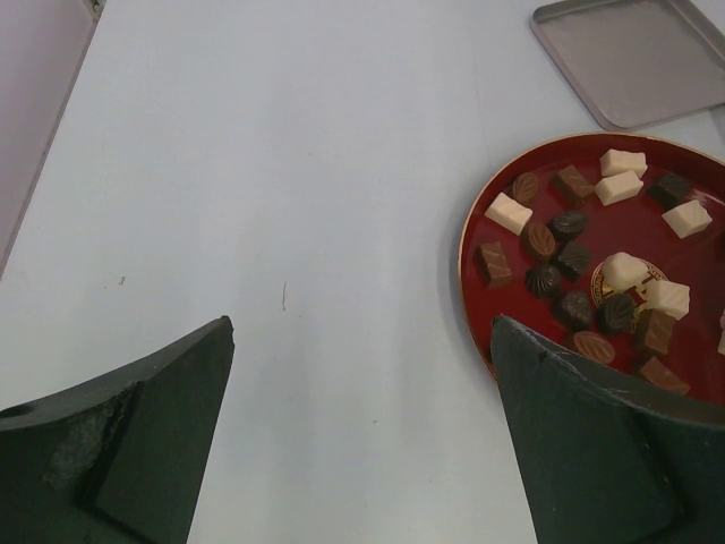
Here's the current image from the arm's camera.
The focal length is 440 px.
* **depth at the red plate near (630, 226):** 0.39 metres
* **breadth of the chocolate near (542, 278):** 0.03 metres
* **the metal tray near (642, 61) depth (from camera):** 0.48 metres
